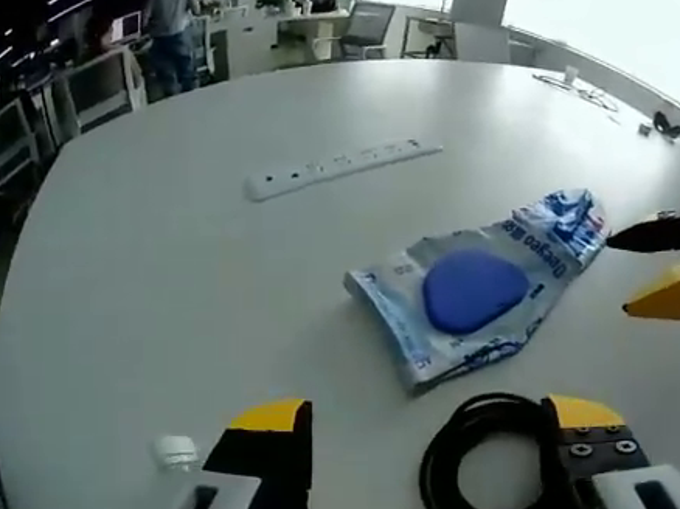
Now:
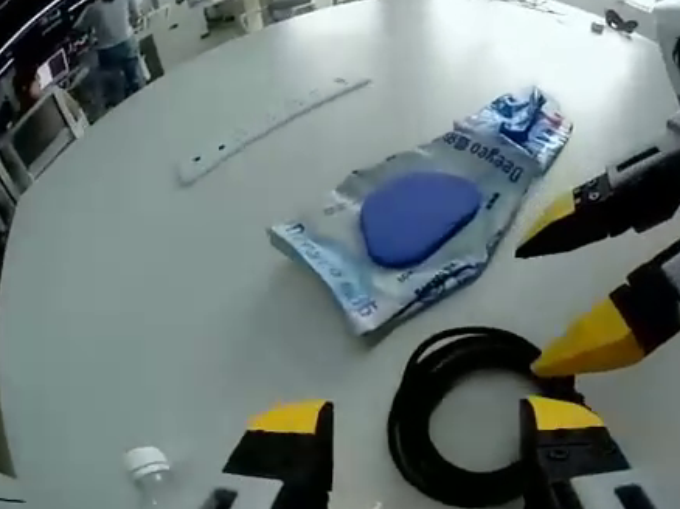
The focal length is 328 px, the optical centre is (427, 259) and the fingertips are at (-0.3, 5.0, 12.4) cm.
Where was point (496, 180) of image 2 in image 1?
[542, 273]
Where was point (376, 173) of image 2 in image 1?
[443, 244]
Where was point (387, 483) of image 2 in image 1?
out of view
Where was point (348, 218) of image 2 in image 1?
[414, 279]
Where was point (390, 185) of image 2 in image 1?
[454, 258]
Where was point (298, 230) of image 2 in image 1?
[371, 280]
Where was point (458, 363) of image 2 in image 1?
[489, 423]
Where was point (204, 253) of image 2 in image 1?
[267, 274]
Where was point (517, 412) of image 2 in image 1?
[536, 462]
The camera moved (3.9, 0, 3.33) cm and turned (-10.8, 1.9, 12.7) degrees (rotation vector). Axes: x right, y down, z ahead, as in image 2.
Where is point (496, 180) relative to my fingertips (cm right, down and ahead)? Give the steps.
In image 1: (542, 273)
Lens distortion: too large to triangulate
Estimated depth ≈ 28.4 cm
Right of the camera ≈ 6.2 cm
Down from the camera ≈ -7.1 cm
Offset = (right, down, depth) - fingertips = (6.2, -7.1, 28.4) - (-0.3, 5.0, 12.4) = (6.5, -12.1, 16.0) cm
Between the fingers? no
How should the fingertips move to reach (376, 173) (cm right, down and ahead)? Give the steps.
In image 1: (443, 244)
Lens distortion: small
Without the rotation = (443, 244) rotated by (10.8, -1.9, -12.7) degrees = (422, 179)
Disparity in x = 422 - 376 = 46 px
Pixels from centre = 422 - 427 = -5 px
Depth = (focal length · move right - pixels from centre · move ahead) / disparity = (328 · 3.9 - (-5) · 3.33) / 46 = (1279.2 - (-16.65)) / 46 = 1295.85 / 46 = 28.2 cm
Right of the camera ≈ -4.5 cm
Down from the camera ≈ -7.7 cm
Offset = (right, down, depth) - fingertips = (-4.5, -7.7, 28.2) - (-0.3, 5.0, 12.4) = (-4.2, -12.7, 15.8) cm
Between the fingers? no
